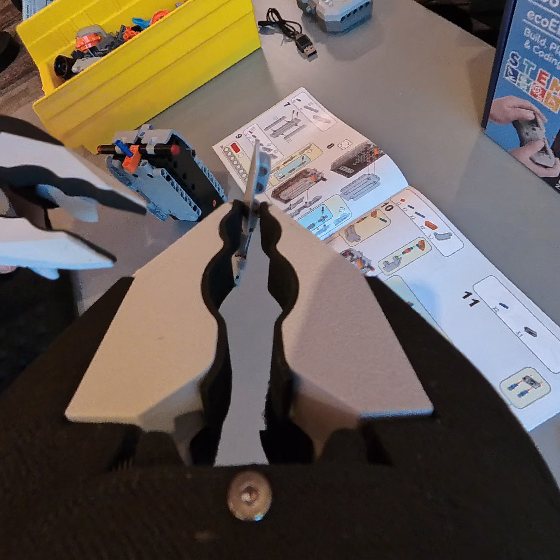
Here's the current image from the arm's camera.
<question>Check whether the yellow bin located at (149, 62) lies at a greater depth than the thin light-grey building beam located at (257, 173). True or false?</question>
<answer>True.</answer>
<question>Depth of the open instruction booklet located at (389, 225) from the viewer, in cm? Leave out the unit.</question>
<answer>31.3</answer>
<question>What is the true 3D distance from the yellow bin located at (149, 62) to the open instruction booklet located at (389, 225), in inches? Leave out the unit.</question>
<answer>12.9</answer>
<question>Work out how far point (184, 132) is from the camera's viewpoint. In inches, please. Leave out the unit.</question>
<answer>17.1</answer>
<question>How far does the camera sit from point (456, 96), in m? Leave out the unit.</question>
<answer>0.351</answer>
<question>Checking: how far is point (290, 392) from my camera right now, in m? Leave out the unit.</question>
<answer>0.074</answer>
